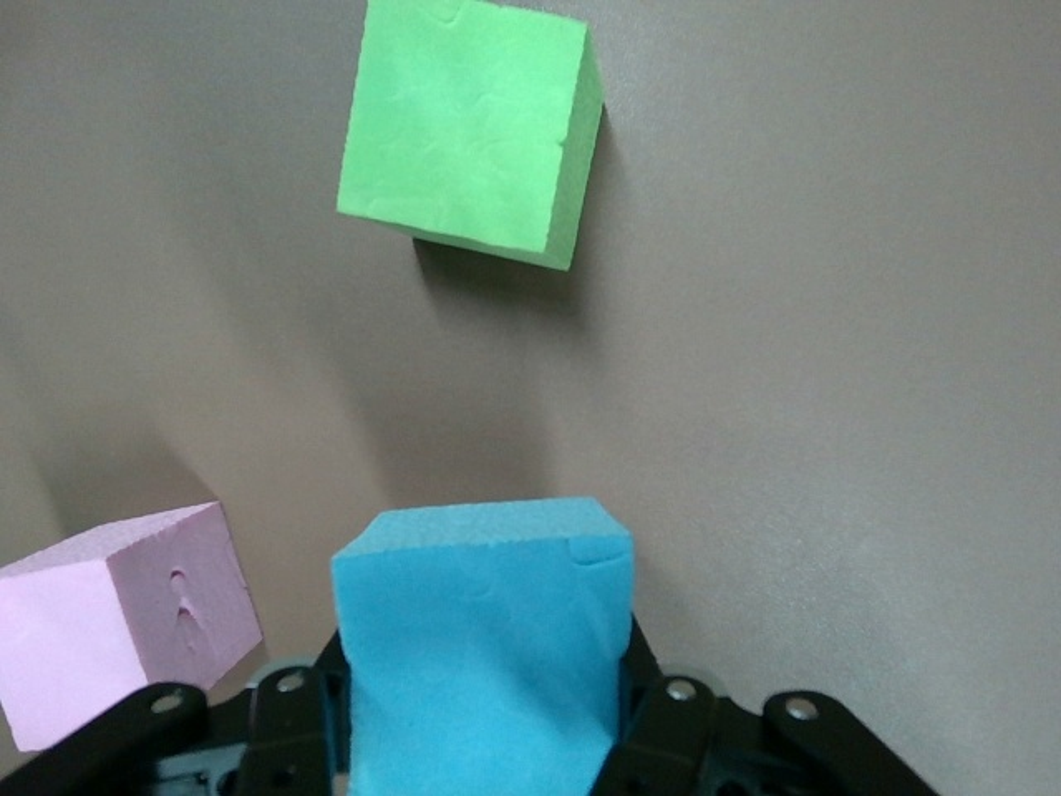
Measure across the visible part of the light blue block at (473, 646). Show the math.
Actual span ~ 5.5 cm
Endpoints: (343, 646), (625, 646)
Span in the image = 625 - 343 = 282 px
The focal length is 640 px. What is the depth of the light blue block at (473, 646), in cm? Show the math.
Depth = focal length * actual span / span in the image = 640 * 5.5 / 282 = 12.5 cm
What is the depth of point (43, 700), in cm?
21.7
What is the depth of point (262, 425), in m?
0.255
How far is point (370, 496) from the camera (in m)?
0.253
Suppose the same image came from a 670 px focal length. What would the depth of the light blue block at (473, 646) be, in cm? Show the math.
Depth = focal length * actual span / span in the image = 670 * 5.5 / 282 = 13.1 cm
